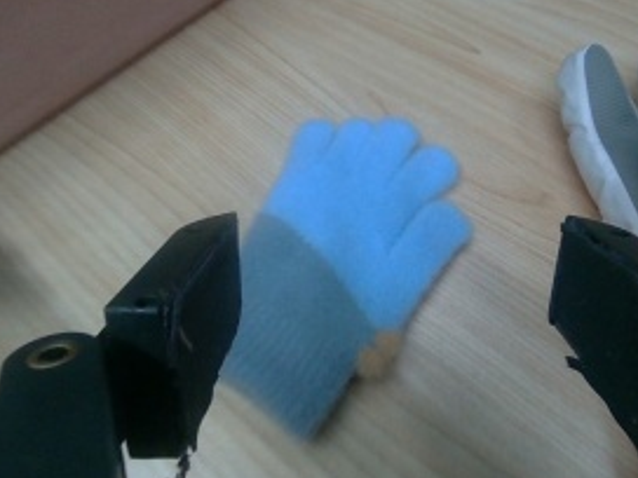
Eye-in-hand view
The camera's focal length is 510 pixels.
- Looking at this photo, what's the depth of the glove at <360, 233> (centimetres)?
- That's 19.5 cm.
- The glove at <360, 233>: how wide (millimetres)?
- My estimate is 69 mm.
